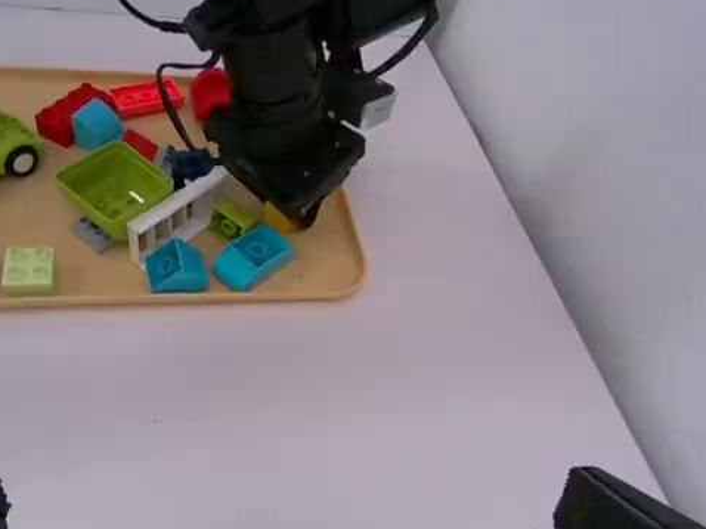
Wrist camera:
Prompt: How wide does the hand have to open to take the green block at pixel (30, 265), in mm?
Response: 32 millimetres

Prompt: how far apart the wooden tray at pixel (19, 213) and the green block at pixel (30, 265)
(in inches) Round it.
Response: 3 inches

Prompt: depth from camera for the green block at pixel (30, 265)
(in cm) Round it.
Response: 40 centimetres

